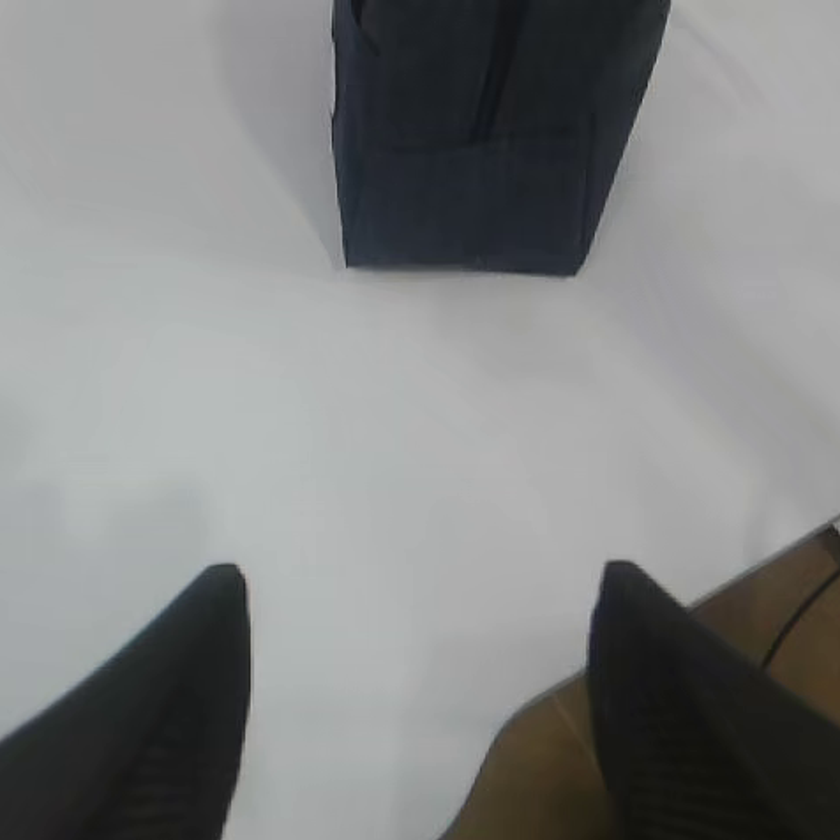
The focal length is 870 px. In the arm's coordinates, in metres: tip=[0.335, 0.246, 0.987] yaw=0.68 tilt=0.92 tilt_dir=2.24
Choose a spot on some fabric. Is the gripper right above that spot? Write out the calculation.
Fabric: at (484, 113)
Spot straight below the gripper: (403, 818)
Offset right in the image ≈ 0.030 m
Offset up in the image ≈ 0.253 m
Image right, in the arm's axes = (cos(yaw), sin(yaw)) = (cos(0.68), sin(0.68)) = (0.778, 0.629)
Image up, in the arm's axes = (-sin(yaw), cos(yaw)) = (-0.629, 0.778)
Move = offset right * image right + offset up * image up = 0.030 * (0.778, 0.629) + 0.253 * (-0.629, 0.778) = (-0.136, 0.216) m
New position = tip + move = (0.335, 0.246) + (-0.136, 0.216) = (0.199, 0.462) m
Distance to move = sqrt((-0.136)^2 + 0.216^2) = 0.255 m
Lined up (within 0.02 m)? 0.255 >= 0.02, so no
